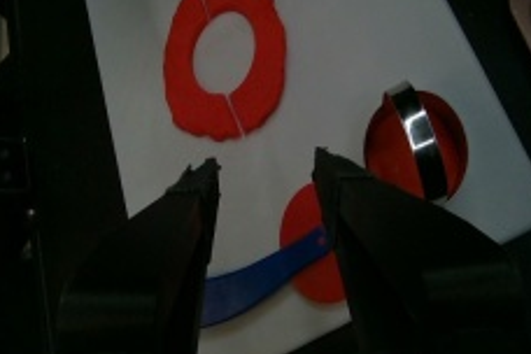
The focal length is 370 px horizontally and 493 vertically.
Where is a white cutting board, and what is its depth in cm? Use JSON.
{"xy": [362, 10], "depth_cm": 27.5}
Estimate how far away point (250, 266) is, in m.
0.26
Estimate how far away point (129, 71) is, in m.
0.35
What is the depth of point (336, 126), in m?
0.27
